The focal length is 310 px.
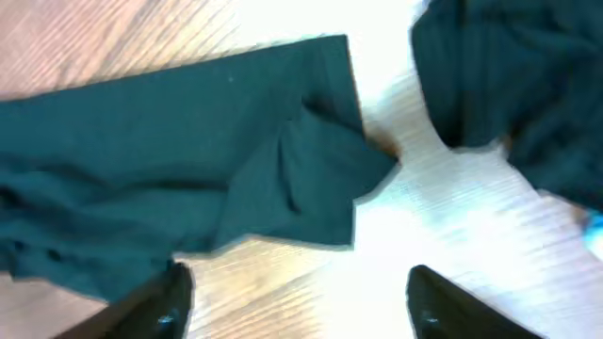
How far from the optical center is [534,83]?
0.194 m

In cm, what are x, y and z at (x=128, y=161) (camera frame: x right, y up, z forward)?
(-17.4, 0.7, 31.0)

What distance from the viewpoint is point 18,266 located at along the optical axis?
0.376 meters

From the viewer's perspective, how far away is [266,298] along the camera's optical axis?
0.324 meters

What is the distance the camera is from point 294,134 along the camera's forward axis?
256 millimetres

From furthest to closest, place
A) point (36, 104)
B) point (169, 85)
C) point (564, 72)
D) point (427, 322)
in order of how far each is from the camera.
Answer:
1. point (36, 104)
2. point (169, 85)
3. point (564, 72)
4. point (427, 322)

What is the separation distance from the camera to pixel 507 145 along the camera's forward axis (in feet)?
0.715

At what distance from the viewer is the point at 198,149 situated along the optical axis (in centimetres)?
28.4

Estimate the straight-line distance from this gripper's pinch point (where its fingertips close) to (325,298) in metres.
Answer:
0.233

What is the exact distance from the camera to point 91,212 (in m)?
0.335

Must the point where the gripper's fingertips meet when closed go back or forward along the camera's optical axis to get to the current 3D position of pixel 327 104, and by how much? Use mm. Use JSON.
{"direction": "forward", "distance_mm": 146}

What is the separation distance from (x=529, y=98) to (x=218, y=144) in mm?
238

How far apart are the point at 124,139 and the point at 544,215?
371 millimetres

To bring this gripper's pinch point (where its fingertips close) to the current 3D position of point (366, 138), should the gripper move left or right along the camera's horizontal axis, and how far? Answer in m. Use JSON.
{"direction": "right", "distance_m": 0.054}

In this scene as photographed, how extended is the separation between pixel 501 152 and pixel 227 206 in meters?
0.235

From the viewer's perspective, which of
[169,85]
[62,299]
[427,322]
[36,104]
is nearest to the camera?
[427,322]

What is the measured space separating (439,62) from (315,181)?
130 millimetres

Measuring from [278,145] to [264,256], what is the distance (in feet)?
0.386

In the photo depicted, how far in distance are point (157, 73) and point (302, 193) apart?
167 mm

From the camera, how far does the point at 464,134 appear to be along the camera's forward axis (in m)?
0.202

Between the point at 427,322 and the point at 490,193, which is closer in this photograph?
the point at 427,322

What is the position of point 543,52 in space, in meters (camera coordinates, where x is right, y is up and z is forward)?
(0.151, 0.072, 0.187)

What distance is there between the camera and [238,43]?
24.4 cm

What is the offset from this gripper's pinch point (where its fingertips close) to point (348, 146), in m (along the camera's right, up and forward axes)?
(0.040, 0.052, 0.153)

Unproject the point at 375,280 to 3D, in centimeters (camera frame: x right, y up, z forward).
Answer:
(7.1, -10.4, 28.3)

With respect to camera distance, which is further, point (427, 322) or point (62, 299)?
point (62, 299)
